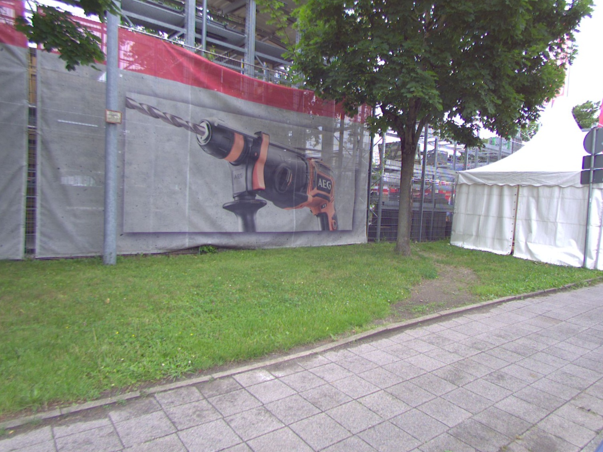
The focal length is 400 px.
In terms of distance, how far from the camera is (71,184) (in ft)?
23.0

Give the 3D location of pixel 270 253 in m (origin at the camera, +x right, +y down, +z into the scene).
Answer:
(-0.67, 0.57, 8.61)

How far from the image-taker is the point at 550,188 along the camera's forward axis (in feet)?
33.2

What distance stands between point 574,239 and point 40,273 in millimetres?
11250

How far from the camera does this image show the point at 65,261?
681cm

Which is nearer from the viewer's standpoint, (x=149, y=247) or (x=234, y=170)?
(x=149, y=247)

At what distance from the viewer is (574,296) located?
6496 mm

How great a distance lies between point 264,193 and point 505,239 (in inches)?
272

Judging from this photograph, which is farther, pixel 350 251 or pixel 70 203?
pixel 350 251

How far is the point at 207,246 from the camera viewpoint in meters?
8.55

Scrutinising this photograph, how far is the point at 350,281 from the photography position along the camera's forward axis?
634cm

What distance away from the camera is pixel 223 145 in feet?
28.4

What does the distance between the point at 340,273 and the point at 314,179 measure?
3963 millimetres

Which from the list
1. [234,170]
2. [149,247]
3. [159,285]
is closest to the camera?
[159,285]

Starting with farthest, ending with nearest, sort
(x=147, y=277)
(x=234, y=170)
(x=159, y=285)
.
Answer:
(x=234, y=170)
(x=147, y=277)
(x=159, y=285)

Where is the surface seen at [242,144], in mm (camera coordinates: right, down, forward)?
(-1298, -1741, 8876)

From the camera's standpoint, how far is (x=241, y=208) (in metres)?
9.01

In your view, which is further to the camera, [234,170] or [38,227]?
[234,170]

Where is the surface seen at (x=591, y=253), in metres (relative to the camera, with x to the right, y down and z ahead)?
(6.99, 0.65, 9.34)

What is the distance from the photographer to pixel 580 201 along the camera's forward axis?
31.4 feet

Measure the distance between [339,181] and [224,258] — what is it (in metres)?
4.27

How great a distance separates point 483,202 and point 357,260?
5.81 metres

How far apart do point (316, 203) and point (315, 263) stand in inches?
115
